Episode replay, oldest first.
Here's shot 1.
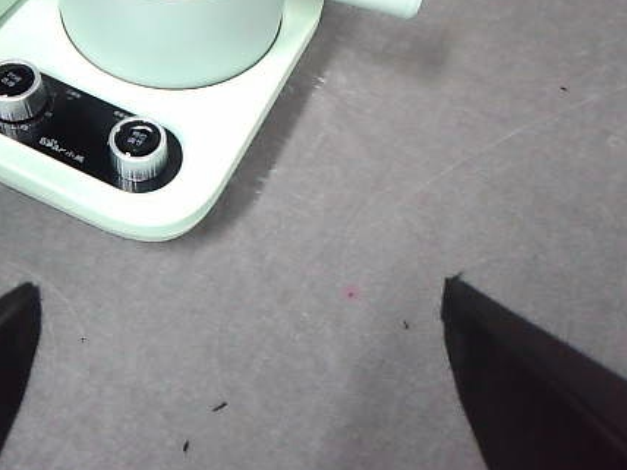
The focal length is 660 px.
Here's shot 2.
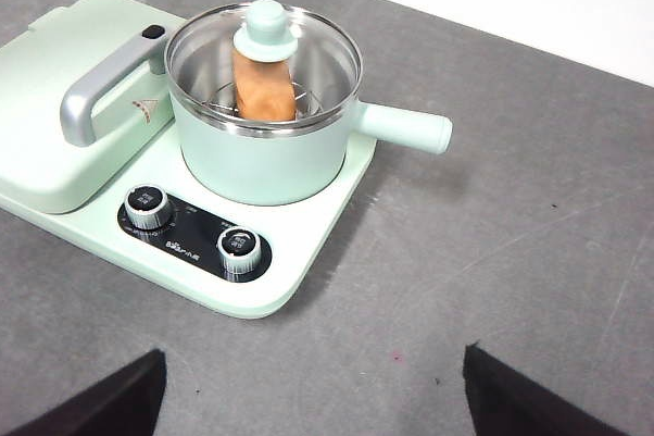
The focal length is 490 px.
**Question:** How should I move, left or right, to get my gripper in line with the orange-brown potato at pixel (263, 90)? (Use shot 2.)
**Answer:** That's left.

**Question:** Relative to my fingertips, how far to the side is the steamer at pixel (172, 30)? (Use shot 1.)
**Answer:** Close to 1.6 inches left.

